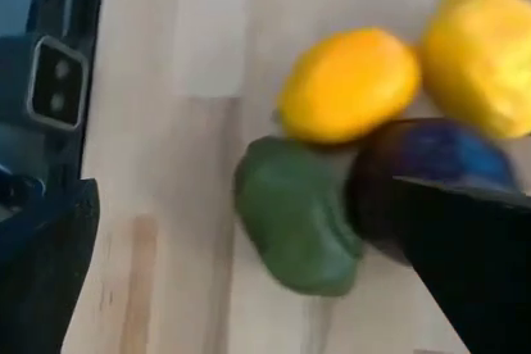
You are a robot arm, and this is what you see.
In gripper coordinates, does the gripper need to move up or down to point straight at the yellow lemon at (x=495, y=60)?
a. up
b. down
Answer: a.
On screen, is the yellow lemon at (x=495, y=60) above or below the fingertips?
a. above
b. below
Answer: a.
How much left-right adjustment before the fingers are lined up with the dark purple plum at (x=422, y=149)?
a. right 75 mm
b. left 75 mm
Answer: a.
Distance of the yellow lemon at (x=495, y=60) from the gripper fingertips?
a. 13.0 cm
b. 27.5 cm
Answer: a.
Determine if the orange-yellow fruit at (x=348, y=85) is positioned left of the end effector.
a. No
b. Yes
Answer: a.
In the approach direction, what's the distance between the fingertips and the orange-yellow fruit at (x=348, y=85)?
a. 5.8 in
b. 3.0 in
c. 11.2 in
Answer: b.
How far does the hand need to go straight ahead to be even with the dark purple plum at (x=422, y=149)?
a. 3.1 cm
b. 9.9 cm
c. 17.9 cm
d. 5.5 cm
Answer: d.
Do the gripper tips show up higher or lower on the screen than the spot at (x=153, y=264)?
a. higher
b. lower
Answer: a.
